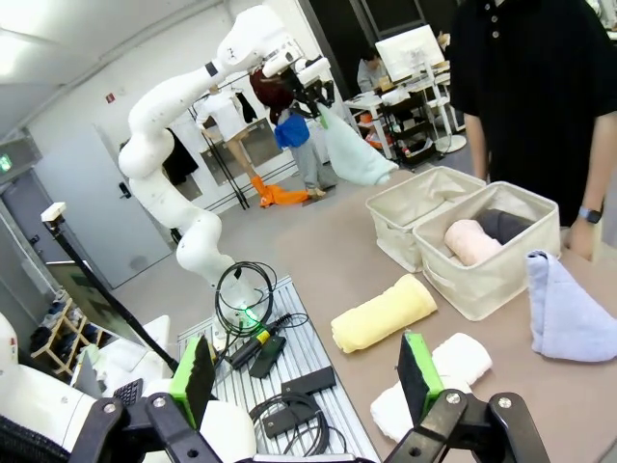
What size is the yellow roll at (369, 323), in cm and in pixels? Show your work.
Physical size ≈ 21.4 cm
Endpoints: (337, 343), (425, 289)
Apparent size = sqrt((425 - 337)^2 + (343 - 289)^2) = 103 px
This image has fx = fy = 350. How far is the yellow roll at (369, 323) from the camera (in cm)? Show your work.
Distance from the camera = focal length * physical size / apparent size = 350 * 21.4 / 103 = 72.7 cm
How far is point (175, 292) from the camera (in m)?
3.236
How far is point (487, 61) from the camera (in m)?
0.653
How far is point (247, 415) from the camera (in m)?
0.439
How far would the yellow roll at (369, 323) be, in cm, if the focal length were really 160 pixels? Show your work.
Distance from the camera = focal length * physical size / apparent size = 160 * 21.4 / 103 = 33.2 cm
